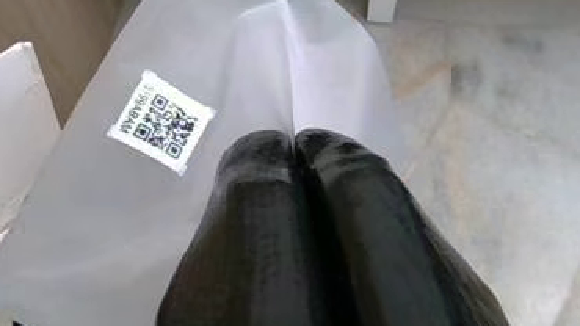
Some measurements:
> Give me the depth of the QR label at [160, 121]. [inches]
5
> For this image, determine the depth of the white mailer bag at [123, 237]. [inches]
5
